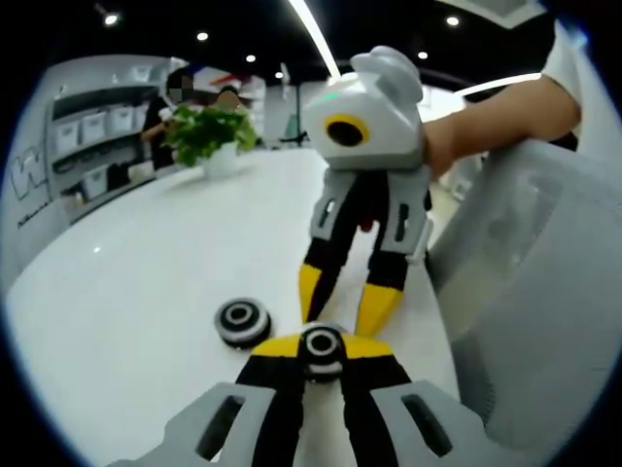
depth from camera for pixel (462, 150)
16.6 centimetres
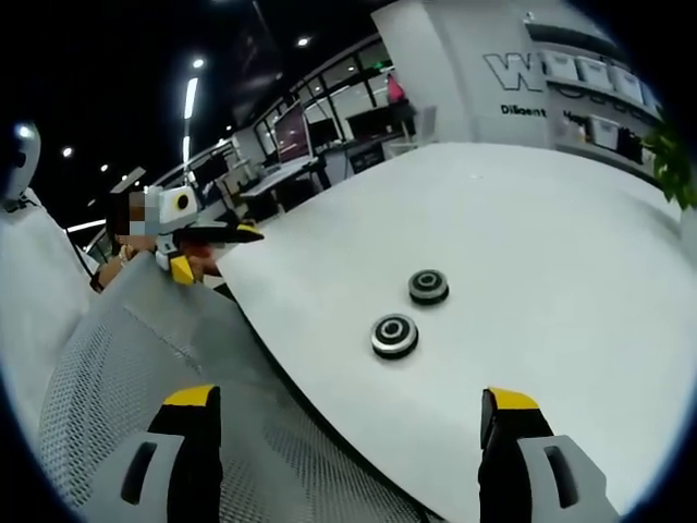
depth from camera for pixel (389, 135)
210.9 centimetres
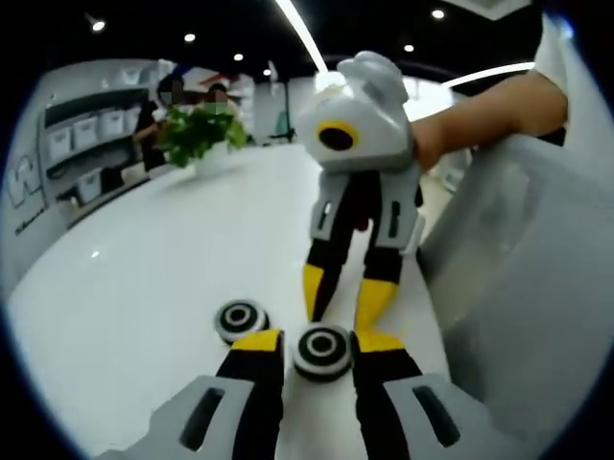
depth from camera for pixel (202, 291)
18.8 centimetres
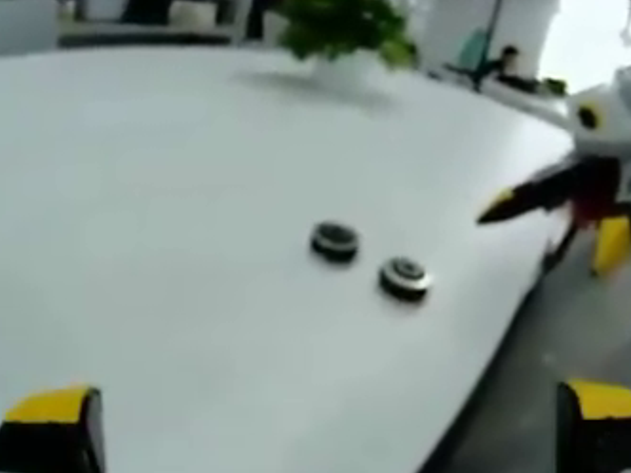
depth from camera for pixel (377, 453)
19.9 centimetres
